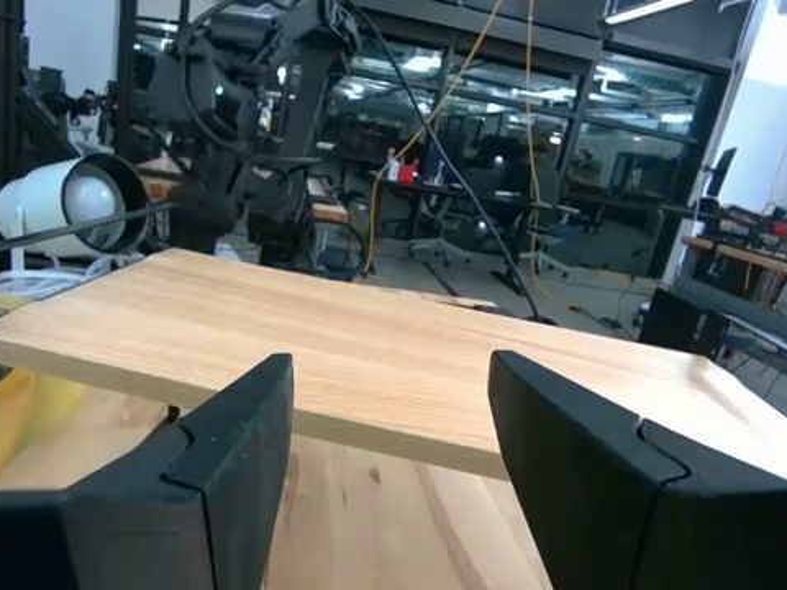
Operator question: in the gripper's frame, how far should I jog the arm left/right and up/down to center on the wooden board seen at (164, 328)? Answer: left 11cm, down 6cm
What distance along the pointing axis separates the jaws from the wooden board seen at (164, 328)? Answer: 15cm
